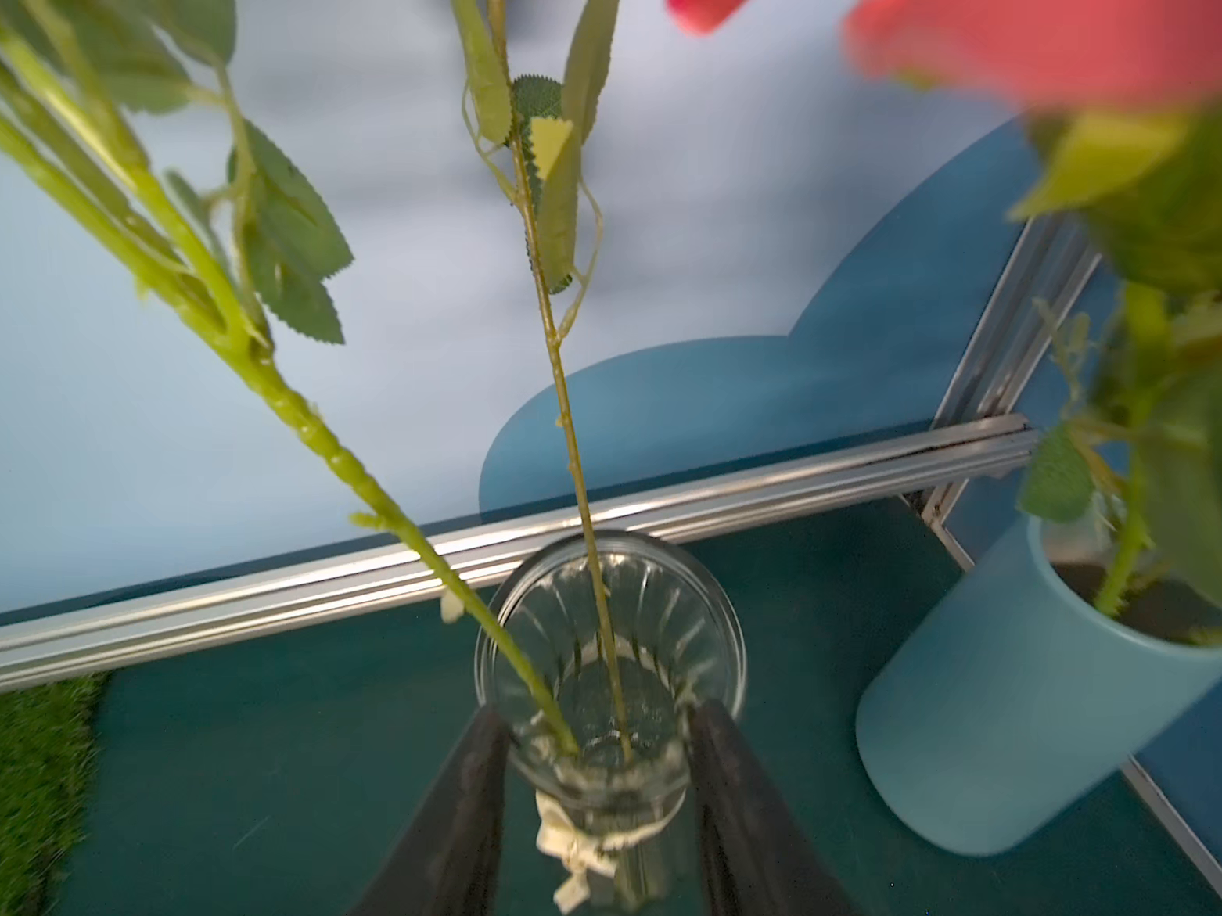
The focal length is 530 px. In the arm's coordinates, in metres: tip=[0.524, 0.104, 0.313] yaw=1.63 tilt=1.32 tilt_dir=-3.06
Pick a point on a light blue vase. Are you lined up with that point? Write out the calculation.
Light blue vase: pixel (1022, 692)
Where the gripper would land if lowered vertically: below the picture
Offset right in the picture: about 0.176 m
Offset up in the picture: about 0.072 m
Picture right, in the arm's axes = (cos(yaw), sin(yaw)) = (cos(1.63), sin(1.63)) = (-0.059, 0.998)
Picture up, in the arm's axes = (-sin(yaw), cos(yaw)) = (-0.998, -0.059)
Move = offset right * picture right + offset up * picture up = 0.176 * (-0.059, 0.998) + 0.072 * (-0.998, -0.059) = (-0.082, 0.171) m
New position = tip + move = (0.524, 0.104) + (-0.082, 0.171) = (0.442, 0.275) m
Length of the move = sqrt((-0.082)^2 + 0.171^2) = 0.190 m
Lined up (within 0.02 m)? 0.190 >= 0.02, so no
